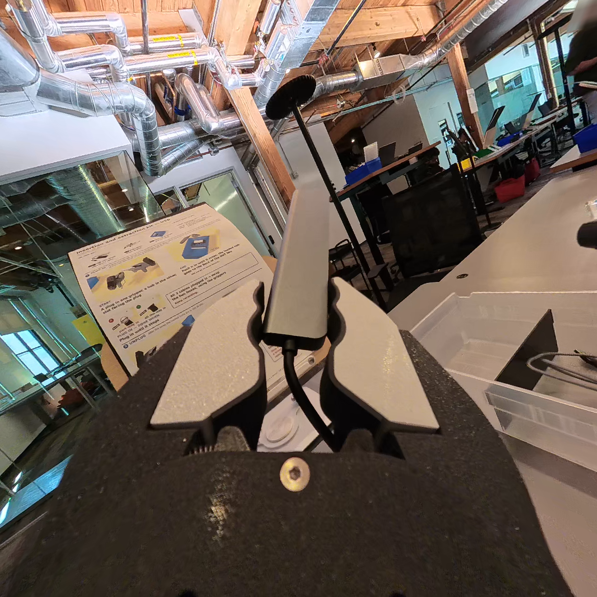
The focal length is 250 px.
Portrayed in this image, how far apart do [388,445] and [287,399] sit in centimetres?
58.2

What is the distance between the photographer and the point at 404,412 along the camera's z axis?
0.065 metres

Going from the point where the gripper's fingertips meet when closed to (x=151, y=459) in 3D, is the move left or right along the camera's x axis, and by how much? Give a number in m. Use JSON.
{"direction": "left", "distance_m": 0.031}

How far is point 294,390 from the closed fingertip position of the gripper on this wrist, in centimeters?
6.2

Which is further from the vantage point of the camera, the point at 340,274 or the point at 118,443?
the point at 340,274

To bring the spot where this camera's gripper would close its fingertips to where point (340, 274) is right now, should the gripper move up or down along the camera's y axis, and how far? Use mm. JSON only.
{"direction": "up", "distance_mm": 266}

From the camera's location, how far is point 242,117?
2.815 meters

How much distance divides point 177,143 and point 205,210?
10.669 ft

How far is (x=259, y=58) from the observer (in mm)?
2666

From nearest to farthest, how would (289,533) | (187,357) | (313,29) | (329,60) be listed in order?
(289,533)
(187,357)
(313,29)
(329,60)

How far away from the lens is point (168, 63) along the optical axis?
220.3cm

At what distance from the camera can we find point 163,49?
2.281m

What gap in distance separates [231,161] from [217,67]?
5.361 feet

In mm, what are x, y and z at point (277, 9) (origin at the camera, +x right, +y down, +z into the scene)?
(-187, -2537, 2196)

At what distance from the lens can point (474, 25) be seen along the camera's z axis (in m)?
4.146

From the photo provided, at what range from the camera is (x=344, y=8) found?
3.355m

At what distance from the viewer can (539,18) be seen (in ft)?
13.880

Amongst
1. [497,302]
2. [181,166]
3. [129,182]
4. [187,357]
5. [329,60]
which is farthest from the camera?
[329,60]

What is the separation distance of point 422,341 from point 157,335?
1.505ft

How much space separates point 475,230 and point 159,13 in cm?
343.8

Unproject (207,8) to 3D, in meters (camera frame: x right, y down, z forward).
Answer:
(-0.873, -2.775, 2.397)

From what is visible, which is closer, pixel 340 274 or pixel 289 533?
pixel 289 533

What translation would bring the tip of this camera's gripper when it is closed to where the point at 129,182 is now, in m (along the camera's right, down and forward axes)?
(-1.986, -1.360, 2.807)

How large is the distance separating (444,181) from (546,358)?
1375 mm

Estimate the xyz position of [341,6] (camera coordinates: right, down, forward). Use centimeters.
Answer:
(56.3, -384.2, 329.8)

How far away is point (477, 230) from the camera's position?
138.1 cm

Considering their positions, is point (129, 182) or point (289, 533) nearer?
point (289, 533)
